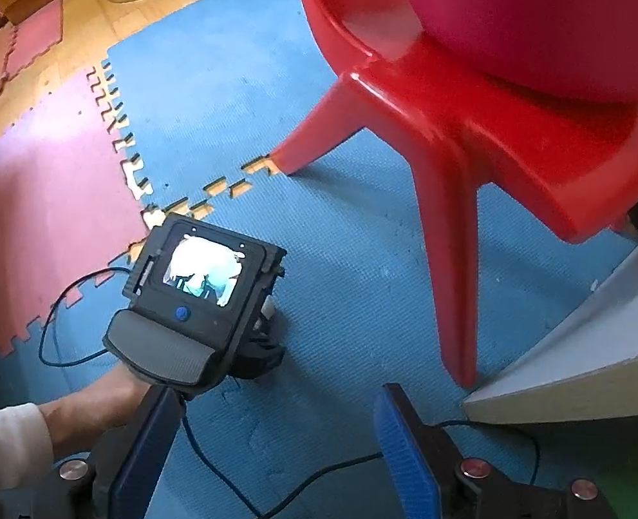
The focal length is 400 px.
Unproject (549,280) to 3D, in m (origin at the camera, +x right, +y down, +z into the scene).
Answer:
(0.279, 0.021, 0.420)

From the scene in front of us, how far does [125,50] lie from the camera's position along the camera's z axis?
27.41 inches

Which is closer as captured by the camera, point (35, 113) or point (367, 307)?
point (367, 307)

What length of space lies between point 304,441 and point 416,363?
0.145 m

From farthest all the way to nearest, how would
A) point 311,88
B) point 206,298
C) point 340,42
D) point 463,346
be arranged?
1. point 311,88
2. point 463,346
3. point 206,298
4. point 340,42

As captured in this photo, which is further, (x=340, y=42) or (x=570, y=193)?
(x=340, y=42)

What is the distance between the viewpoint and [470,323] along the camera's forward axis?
1.015ft

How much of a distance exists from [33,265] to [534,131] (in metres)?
0.659

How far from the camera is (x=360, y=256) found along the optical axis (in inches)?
18.11

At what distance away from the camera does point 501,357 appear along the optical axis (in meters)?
0.396

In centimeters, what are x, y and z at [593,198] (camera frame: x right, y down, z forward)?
(14.7, -3.5, 17.3)

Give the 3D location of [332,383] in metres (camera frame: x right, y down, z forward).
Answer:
(0.016, 0.131, 0.409)

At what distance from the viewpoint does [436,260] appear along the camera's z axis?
0.914 ft

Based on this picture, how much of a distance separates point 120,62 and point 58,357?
1.976 ft

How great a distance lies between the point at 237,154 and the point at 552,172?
0.438 m

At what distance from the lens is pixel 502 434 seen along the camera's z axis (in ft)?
1.201

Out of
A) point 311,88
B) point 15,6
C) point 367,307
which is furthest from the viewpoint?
point 15,6

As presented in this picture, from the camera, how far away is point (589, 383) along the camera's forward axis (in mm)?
137

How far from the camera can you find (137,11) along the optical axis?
2.514ft

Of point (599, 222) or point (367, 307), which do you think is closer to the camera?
point (599, 222)

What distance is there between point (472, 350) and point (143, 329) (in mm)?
282

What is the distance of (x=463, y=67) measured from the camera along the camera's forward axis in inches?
8.85

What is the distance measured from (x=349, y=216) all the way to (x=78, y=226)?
40.4cm
